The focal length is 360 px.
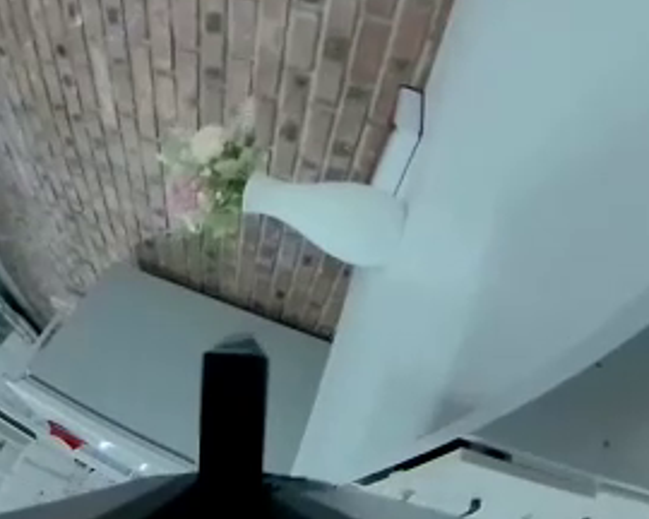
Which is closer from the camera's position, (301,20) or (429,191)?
(429,191)

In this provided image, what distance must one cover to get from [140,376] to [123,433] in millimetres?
171

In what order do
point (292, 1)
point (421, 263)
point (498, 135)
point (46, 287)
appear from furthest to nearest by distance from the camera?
point (46, 287)
point (292, 1)
point (421, 263)
point (498, 135)

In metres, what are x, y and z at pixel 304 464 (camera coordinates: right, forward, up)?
(-0.019, 0.500, -0.309)

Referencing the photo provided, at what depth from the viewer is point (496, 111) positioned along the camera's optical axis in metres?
0.259

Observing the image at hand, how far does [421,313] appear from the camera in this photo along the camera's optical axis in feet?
0.962

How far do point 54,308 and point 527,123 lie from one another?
239.4 centimetres

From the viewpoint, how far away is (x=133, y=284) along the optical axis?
107.2 centimetres

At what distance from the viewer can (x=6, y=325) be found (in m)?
1.710

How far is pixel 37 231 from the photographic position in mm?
1235

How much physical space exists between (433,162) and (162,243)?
0.949m

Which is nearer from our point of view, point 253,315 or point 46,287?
point 253,315

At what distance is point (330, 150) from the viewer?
2.510ft

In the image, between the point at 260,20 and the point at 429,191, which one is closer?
the point at 429,191

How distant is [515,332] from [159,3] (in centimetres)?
79.3

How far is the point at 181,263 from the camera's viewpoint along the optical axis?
1.152 m

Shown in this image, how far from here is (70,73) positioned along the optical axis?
2.331 ft

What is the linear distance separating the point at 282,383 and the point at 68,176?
95.1 cm

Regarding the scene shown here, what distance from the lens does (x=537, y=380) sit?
5.13 inches

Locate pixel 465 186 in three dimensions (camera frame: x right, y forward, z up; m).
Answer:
(0.112, 0.289, 0.057)

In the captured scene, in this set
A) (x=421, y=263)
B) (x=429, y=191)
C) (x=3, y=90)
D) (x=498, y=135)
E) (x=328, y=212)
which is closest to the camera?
(x=498, y=135)

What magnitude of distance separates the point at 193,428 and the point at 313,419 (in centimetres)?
43.3

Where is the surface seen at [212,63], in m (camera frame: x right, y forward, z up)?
(-0.209, 0.670, 0.406)
